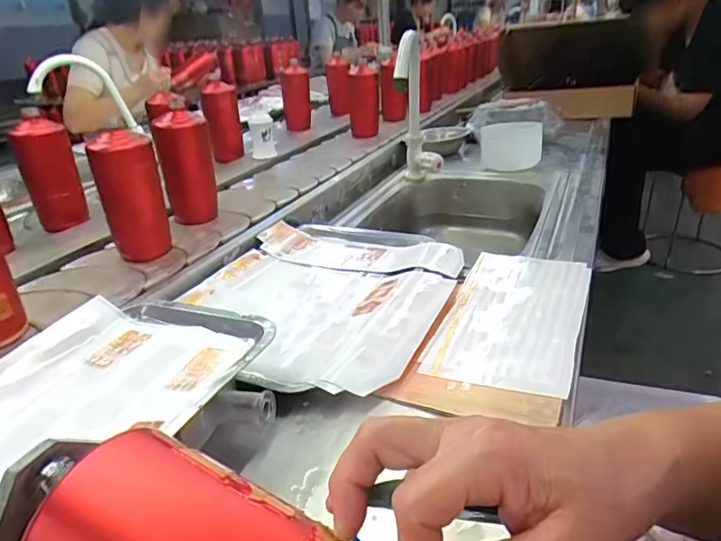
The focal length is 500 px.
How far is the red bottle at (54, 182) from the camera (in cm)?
80.5
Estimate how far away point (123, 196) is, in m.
0.672
